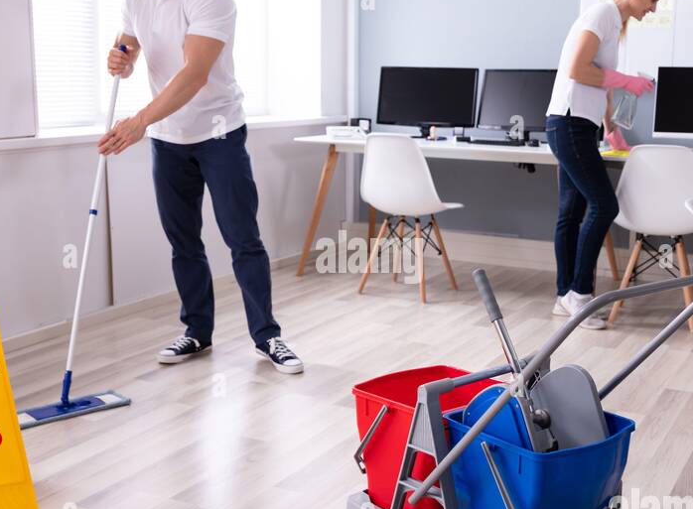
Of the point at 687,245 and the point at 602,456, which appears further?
the point at 687,245

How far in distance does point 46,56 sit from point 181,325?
1.31 m

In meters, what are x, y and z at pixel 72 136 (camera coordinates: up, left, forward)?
(0.48, 1.11, 4.01)

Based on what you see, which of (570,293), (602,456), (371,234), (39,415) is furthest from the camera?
(371,234)

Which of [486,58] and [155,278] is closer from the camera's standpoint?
[155,278]

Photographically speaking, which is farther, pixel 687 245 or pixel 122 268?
pixel 687 245

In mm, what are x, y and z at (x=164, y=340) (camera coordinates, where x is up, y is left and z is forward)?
(-352, 739, 3959)

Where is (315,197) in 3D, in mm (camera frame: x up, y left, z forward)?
(334, 185, 5831)

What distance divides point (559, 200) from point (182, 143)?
2029 mm

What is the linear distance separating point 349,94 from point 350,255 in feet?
3.34

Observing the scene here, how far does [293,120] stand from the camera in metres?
5.53

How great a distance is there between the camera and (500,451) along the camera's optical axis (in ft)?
5.92

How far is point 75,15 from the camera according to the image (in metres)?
4.42

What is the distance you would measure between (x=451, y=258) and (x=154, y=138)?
2.63 meters

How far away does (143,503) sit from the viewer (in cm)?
245

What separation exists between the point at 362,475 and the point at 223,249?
2614 millimetres

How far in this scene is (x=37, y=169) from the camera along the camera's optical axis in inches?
152

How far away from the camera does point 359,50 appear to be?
6043 mm

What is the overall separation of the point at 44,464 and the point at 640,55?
152 inches

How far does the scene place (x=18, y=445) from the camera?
7.46ft

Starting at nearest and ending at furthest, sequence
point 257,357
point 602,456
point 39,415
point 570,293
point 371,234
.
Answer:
point 602,456, point 39,415, point 257,357, point 570,293, point 371,234

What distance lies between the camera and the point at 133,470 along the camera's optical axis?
2656mm

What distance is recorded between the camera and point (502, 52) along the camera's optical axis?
5.57 meters
